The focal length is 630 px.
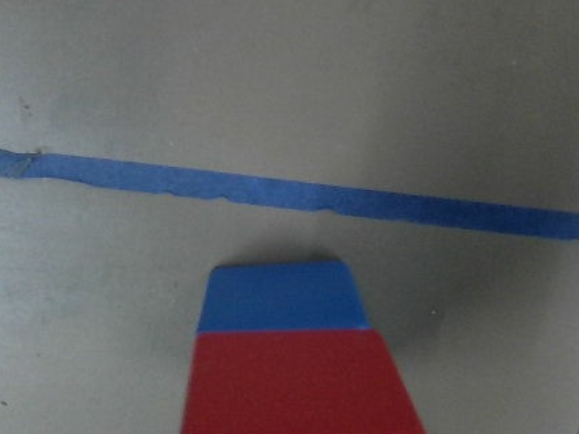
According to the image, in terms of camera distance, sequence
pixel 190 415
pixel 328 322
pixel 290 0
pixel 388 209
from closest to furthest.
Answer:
1. pixel 190 415
2. pixel 328 322
3. pixel 290 0
4. pixel 388 209

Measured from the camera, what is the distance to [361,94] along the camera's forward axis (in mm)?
203

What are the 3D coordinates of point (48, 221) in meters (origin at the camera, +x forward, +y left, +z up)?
(0.211, 0.083, -0.002)

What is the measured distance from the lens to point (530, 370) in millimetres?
236

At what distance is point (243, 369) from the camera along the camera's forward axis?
0.148 m

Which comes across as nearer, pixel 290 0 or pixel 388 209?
pixel 290 0

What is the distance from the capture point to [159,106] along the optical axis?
20.1cm

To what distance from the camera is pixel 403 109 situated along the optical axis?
0.205 m

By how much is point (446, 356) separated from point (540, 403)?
0.042 metres

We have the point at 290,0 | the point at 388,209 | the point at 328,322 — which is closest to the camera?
the point at 328,322

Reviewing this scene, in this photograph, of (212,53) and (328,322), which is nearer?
(328,322)

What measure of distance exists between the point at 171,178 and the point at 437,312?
0.105 m

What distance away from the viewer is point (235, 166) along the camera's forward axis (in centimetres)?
20.8

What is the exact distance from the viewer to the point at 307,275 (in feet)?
0.675

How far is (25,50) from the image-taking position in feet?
0.637

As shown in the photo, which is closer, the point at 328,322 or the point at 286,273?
the point at 328,322

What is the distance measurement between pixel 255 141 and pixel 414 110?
51 millimetres

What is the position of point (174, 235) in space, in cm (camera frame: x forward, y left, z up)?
(21.4, 4.0, -0.6)

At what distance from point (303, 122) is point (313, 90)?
11 millimetres

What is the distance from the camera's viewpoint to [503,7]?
0.647 ft

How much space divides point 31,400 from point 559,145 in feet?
0.683

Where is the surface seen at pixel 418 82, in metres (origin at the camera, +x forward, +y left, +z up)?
(0.203, -0.040, 0.042)

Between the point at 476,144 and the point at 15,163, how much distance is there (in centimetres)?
15.1
